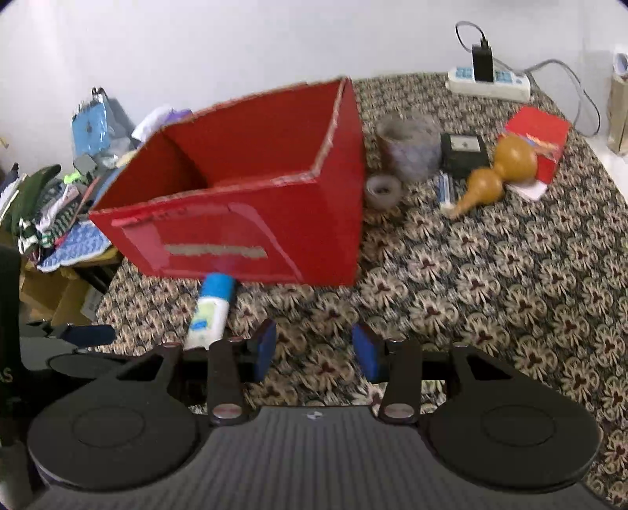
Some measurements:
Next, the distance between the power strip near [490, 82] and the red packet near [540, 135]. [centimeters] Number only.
20.4

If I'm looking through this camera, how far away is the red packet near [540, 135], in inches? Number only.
10.4

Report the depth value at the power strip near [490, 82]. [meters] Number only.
0.389

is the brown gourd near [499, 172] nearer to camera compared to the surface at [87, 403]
No.

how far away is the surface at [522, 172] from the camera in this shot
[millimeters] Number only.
248

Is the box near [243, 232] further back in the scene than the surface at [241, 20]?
No.

